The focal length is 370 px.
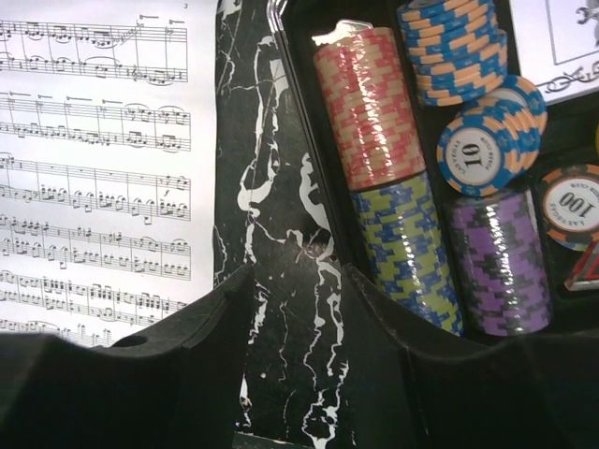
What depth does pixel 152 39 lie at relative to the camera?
216 mm

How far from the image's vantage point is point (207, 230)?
0.789 feet

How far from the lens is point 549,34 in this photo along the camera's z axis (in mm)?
161

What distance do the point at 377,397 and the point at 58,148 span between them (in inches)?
10.25

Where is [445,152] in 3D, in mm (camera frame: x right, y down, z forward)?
(75, -39, 188)

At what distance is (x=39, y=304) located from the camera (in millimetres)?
278

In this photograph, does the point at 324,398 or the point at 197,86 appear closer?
the point at 197,86

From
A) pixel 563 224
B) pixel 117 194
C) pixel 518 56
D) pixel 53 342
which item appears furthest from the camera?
pixel 117 194

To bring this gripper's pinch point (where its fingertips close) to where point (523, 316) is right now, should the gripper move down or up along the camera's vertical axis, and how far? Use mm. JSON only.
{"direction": "down", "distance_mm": 22}

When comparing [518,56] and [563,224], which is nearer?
[518,56]

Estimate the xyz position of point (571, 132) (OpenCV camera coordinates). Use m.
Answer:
(0.133, -0.047, 0.177)

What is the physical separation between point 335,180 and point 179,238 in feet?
0.388

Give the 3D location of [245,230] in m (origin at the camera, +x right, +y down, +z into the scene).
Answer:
(-0.035, 0.001, 0.237)

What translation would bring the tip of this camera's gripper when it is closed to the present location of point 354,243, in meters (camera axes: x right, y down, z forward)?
(0.030, -0.012, 0.044)

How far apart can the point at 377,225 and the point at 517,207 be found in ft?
0.204

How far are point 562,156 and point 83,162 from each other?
0.284 metres

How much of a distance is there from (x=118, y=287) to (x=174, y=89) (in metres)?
0.144

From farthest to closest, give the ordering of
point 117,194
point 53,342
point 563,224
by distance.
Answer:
point 117,194 > point 563,224 > point 53,342

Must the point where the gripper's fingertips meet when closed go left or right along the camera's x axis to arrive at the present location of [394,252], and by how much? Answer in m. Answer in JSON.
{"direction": "right", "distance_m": 0.047}

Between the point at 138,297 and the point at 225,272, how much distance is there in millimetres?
71

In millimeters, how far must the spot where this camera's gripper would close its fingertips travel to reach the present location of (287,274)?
90

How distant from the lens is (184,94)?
0.219m

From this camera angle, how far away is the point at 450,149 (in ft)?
0.606

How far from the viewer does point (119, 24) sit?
21.8 centimetres

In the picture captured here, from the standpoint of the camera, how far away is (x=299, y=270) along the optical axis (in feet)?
0.776

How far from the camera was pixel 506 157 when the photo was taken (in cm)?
16.3

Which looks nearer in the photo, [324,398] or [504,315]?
[504,315]
